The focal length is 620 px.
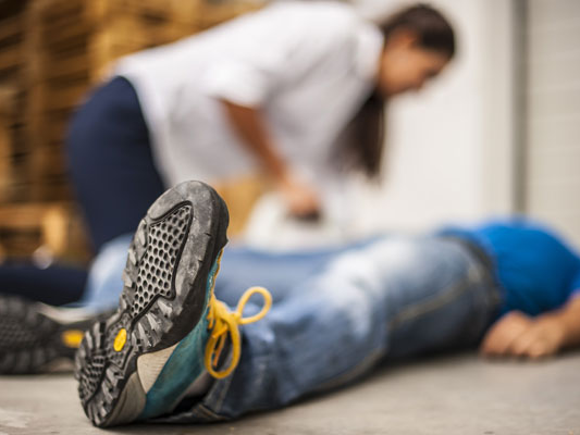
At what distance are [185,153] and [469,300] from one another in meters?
0.91

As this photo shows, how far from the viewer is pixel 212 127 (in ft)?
5.78

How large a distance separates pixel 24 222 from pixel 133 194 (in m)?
1.53

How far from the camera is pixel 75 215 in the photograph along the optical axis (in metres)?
2.78

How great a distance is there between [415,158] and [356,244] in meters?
2.43

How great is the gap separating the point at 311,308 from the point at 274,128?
3.33 ft

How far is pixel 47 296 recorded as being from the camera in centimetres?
140

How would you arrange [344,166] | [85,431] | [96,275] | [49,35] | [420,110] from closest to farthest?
[85,431] → [96,275] → [344,166] → [49,35] → [420,110]

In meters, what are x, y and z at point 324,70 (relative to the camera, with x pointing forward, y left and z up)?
(1.76, -0.10, 0.42)

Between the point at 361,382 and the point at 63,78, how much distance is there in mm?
2460

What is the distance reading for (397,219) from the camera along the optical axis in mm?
3939

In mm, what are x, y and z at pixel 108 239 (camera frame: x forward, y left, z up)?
(1555, 451, -55)

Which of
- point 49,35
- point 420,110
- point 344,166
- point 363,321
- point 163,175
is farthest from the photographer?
point 420,110

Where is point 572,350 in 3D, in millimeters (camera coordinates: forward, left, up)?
(1504, -687, -324)

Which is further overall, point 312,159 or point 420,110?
point 420,110

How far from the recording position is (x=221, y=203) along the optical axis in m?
0.72

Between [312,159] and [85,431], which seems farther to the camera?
[312,159]

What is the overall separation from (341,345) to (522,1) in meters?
3.02

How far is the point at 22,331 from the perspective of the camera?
1066 mm

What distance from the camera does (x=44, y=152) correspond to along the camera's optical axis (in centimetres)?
315

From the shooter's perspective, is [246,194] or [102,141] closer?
[102,141]

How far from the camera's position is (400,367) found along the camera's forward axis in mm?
1332

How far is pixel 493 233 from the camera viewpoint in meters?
1.43
